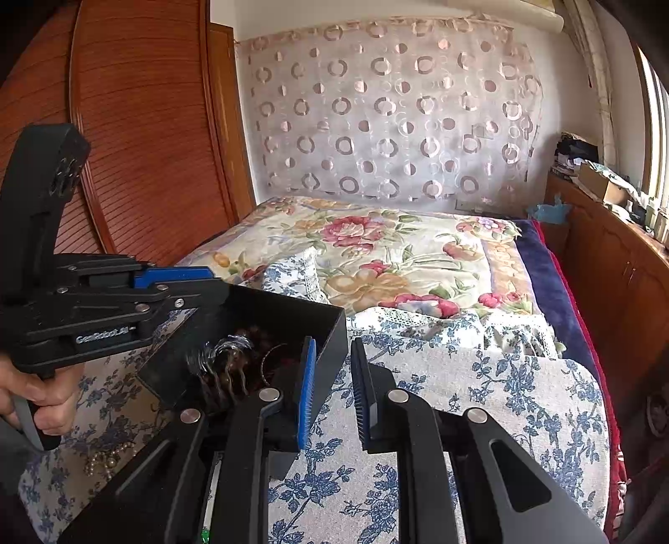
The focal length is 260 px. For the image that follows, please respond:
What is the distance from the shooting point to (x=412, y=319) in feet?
1.988

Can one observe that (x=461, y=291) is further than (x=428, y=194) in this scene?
No

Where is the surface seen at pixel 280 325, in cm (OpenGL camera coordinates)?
(-4.7, -3.8, -22.3)

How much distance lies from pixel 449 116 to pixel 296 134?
1186 mm

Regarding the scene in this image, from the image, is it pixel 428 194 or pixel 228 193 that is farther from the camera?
pixel 428 194

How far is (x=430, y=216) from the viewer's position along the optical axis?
1.142m

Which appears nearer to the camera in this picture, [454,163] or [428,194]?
[454,163]

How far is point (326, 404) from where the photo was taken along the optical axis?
0.187 meters

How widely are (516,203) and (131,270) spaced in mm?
2133

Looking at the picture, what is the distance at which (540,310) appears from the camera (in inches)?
22.98

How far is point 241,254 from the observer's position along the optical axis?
93.5cm

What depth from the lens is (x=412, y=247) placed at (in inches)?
37.23

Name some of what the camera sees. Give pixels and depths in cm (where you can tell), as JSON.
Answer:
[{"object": "black open box", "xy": [322, 322], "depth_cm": 20.1}, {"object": "blue-flowered cloth", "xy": [460, 398], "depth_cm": 17.3}, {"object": "pearl string", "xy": [105, 460]}, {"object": "clear crystal hair comb", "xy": [224, 356]}]

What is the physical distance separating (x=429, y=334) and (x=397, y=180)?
5.194 feet

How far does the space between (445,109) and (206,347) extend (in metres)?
1.930

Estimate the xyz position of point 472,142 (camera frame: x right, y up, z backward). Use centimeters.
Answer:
(98.2, 98.8, -143.0)

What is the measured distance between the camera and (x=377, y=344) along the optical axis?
0.230m

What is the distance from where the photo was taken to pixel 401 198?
188.1cm
